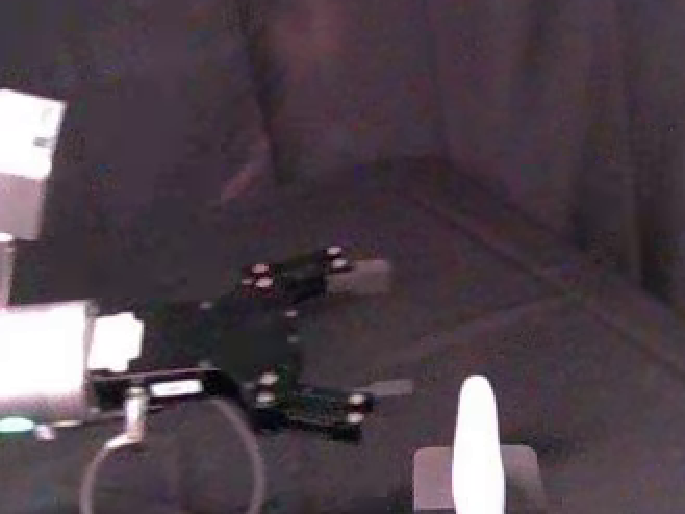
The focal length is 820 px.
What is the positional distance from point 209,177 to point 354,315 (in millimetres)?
300

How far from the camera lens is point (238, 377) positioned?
405mm

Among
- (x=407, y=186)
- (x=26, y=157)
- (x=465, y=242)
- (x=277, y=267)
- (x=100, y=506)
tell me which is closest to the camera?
(x=26, y=157)

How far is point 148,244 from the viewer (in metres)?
0.827

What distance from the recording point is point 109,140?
0.831 m

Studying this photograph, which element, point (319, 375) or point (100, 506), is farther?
point (319, 375)

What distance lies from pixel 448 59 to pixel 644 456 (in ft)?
1.685

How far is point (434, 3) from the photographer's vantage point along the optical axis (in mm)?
832

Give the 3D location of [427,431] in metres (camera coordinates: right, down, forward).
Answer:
(0.054, 0.108, 0.520)

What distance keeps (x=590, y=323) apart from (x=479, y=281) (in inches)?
4.22

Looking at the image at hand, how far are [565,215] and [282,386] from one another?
626 millimetres

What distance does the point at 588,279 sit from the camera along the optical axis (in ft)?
2.109

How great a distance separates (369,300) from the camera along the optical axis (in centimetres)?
66.7

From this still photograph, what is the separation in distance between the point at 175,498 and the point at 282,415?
140 millimetres

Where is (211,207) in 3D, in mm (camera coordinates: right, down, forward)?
(-137, -54, 883)

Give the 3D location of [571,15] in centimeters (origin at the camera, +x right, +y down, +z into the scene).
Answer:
(24.2, -25.5, 82.9)

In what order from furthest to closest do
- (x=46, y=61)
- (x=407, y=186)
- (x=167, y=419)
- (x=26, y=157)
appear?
(x=407, y=186) > (x=46, y=61) > (x=167, y=419) > (x=26, y=157)

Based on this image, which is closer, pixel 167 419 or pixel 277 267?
pixel 277 267

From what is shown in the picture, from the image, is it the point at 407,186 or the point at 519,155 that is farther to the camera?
the point at 519,155

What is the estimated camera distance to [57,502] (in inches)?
20.47

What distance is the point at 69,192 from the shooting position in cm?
84.7

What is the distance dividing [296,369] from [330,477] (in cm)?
11.7

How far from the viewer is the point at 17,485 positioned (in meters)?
0.540
